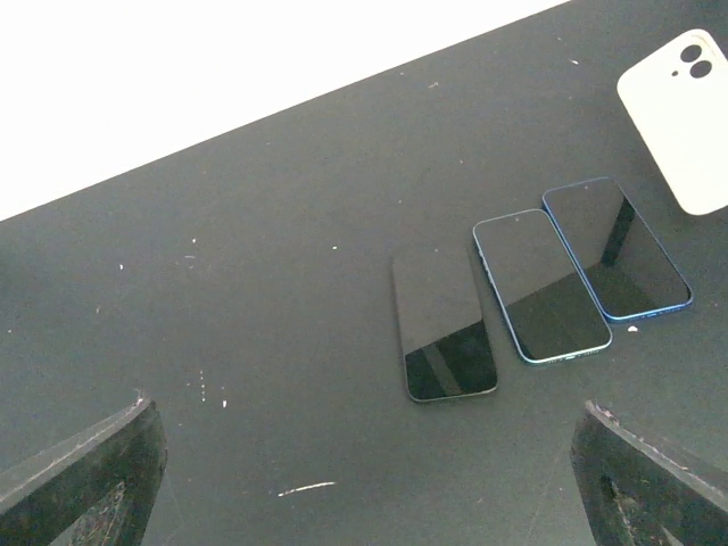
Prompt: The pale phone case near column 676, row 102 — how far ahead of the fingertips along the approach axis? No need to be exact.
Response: Around 0.34 meters

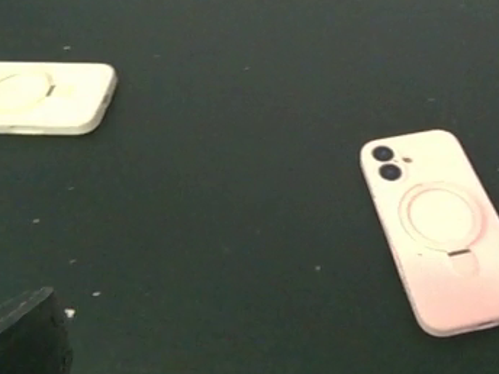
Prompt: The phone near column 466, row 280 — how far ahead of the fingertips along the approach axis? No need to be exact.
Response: Around 0.20 meters

